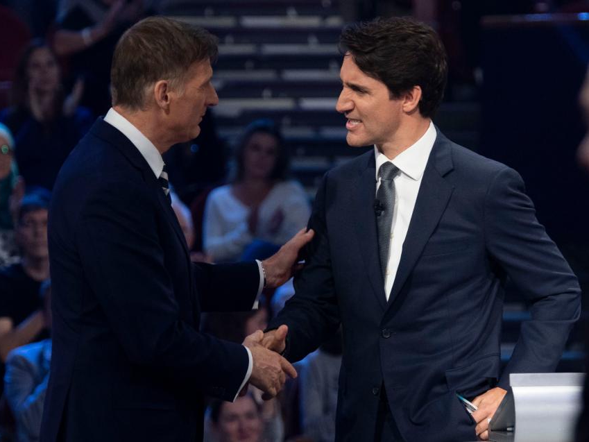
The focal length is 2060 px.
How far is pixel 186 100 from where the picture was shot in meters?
5.15

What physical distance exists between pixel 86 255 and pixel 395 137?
1.02m

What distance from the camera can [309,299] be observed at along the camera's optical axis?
5.64 meters

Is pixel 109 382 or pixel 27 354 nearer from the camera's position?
pixel 109 382

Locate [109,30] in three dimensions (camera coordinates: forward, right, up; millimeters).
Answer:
(13826, -1236, 1273)

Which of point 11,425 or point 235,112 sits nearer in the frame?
point 11,425

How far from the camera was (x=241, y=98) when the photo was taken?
49.8 ft

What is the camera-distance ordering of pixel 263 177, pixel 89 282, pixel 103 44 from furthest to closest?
pixel 103 44, pixel 263 177, pixel 89 282

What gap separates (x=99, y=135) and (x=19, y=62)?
750 cm

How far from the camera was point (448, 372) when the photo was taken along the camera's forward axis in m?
5.02

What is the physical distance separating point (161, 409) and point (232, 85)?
10.4m

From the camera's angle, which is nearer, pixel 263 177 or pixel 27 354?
pixel 27 354

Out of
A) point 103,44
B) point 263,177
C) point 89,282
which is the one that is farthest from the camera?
point 103,44

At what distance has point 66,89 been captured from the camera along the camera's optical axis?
45.0ft

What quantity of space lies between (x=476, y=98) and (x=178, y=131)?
971cm

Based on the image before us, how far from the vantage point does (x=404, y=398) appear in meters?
5.08

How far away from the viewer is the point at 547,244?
5.11 m

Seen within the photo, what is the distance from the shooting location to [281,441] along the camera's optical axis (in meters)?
9.06

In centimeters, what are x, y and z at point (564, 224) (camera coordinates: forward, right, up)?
(1174, 154, -2)

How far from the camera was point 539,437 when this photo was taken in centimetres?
372

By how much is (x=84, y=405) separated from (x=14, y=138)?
305 inches

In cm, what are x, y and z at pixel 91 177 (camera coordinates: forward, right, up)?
(484, -48, 10)

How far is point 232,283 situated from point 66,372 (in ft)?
4.15
